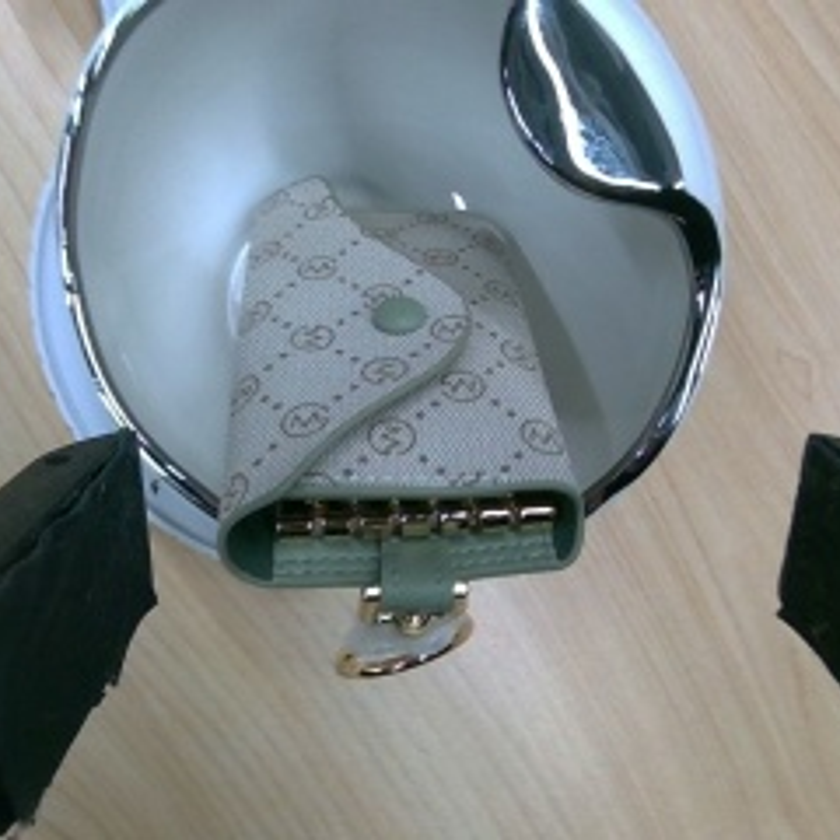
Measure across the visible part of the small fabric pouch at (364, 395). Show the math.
Real size: about 5.6 cm
Edge pixels: (236, 384), (553, 413)
Apparent size = sqrt((553 - 236)^2 + (413 - 384)^2) = 318 px
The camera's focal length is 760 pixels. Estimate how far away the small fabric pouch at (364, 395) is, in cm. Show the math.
Distance = focal length * real size / apparent size = 760 * 5.6 / 318 = 13.4 cm
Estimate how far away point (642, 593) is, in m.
0.248
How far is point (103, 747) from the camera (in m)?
0.210
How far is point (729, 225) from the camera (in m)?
0.263
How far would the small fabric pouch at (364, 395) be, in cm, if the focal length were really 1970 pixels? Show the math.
Distance = focal length * real size / apparent size = 1970 * 5.6 / 318 = 34.7 cm
